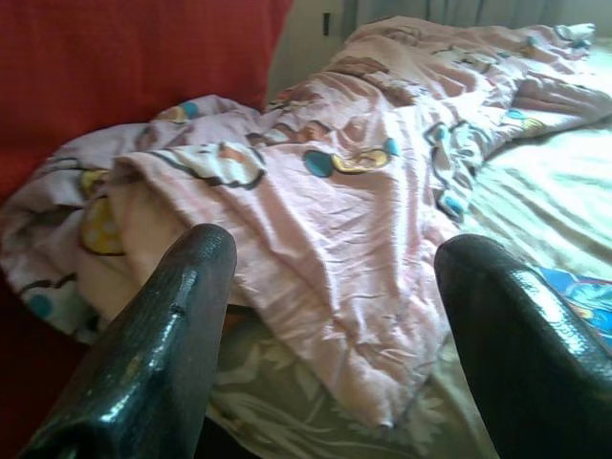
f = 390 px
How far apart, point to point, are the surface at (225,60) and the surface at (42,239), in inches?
about 16.3 in

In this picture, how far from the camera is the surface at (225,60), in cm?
about 66.1 cm

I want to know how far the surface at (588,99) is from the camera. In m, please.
about 0.738 m

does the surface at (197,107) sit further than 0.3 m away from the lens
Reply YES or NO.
YES

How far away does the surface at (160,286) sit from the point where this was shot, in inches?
about 2.7 in

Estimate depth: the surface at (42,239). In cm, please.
about 42.5 cm

